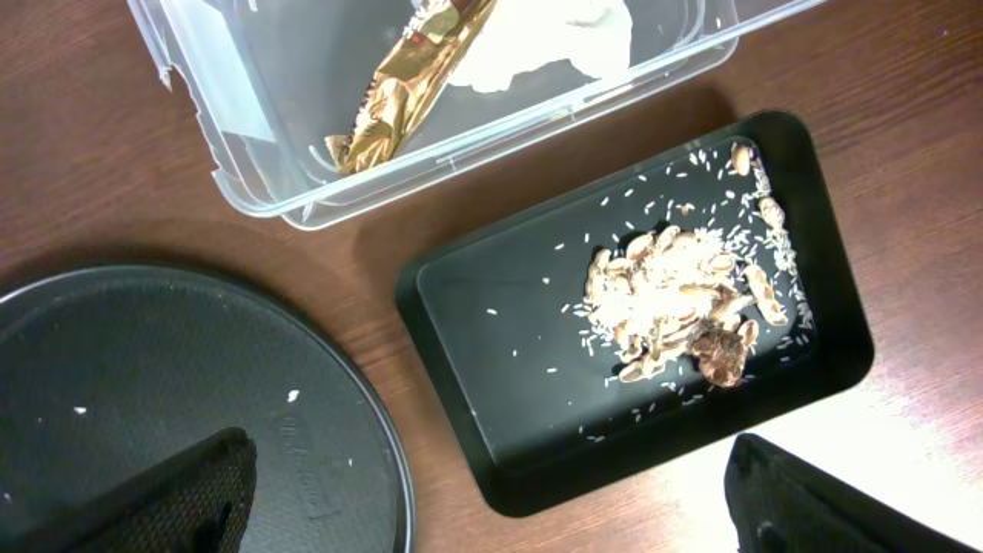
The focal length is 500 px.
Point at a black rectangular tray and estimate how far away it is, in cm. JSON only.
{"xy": [533, 413], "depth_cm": 35.6}
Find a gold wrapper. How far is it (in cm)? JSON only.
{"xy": [424, 56], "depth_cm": 28.0}
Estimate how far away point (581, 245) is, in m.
0.341
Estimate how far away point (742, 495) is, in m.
0.089
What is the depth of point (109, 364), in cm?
34.6
